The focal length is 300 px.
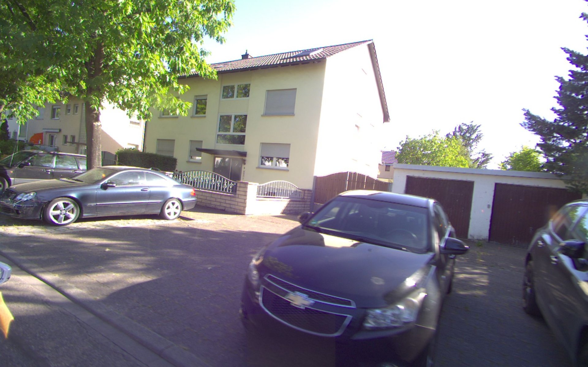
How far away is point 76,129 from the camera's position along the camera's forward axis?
27266 millimetres

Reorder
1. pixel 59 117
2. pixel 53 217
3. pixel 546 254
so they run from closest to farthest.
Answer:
pixel 546 254
pixel 53 217
pixel 59 117

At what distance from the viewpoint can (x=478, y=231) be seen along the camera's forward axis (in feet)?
37.1

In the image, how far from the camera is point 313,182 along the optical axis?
14858mm

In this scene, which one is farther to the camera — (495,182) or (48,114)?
(48,114)

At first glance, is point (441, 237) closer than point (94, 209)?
Yes

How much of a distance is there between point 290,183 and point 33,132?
33.4m

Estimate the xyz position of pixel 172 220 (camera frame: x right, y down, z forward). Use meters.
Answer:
(-3.60, 0.80, 8.86)

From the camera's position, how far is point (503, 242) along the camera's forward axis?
36.3 feet

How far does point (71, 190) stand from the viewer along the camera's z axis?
6765 mm

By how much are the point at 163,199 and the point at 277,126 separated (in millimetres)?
8712

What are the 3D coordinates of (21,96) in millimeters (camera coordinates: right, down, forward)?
(-13435, -4498, 14836)

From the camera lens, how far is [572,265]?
2837 mm

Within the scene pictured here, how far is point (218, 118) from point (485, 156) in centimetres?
6309

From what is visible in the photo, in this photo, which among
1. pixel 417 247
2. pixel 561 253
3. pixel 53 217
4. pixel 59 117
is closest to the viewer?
pixel 417 247

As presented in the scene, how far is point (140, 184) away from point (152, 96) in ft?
12.9

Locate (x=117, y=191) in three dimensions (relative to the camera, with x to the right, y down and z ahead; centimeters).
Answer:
(-442, -1, 751)

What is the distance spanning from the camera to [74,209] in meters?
6.82

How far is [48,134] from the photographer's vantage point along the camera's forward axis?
29.9 metres

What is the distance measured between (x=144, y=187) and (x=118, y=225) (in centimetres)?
121

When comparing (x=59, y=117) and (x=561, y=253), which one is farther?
(x=59, y=117)

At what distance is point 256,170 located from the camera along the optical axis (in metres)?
16.7

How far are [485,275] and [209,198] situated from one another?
9.16 meters
